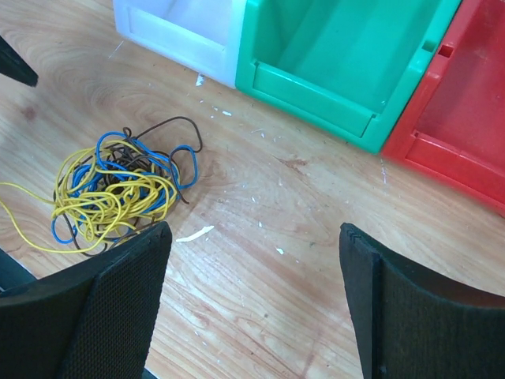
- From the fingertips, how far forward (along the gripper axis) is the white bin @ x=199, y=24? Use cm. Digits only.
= 23.5
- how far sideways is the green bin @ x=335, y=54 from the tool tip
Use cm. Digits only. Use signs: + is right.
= 6.2
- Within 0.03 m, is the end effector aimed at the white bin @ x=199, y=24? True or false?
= false
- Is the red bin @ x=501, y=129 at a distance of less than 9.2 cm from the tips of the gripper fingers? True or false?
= false
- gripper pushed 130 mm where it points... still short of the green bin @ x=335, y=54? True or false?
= true
